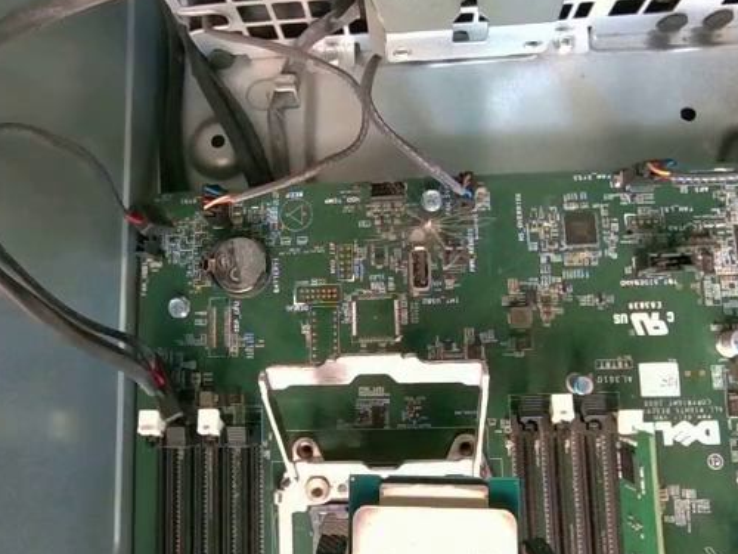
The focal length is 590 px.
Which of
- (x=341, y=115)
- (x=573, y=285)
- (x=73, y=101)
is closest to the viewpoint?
(x=73, y=101)

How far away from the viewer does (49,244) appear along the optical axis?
168 millimetres

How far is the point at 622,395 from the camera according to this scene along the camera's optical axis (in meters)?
0.20

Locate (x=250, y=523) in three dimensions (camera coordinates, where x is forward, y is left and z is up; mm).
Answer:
(199, 41, -85)

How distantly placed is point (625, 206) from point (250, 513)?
0.17 m

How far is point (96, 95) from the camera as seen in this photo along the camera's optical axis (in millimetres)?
199

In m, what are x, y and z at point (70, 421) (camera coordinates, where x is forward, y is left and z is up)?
(0.175, 0.091, -0.044)

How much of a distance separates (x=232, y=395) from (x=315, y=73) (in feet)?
0.43

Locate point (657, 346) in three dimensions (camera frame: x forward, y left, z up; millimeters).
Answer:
(201, -98, -24)

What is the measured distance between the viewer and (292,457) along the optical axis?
197 mm

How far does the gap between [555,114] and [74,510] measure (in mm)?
217

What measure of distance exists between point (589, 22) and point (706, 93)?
0.05 m

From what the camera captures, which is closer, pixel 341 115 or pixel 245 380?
pixel 245 380

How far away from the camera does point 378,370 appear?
0.500ft

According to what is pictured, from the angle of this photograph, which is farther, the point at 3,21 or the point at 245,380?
the point at 245,380

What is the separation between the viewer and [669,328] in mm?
201

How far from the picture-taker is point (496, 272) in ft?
0.68

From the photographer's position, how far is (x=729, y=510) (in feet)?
0.63

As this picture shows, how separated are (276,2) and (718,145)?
0.567 ft

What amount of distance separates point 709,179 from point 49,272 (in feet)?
0.71

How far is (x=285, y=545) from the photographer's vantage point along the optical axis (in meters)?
0.20

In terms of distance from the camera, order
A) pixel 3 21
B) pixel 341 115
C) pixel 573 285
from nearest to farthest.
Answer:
pixel 3 21
pixel 573 285
pixel 341 115
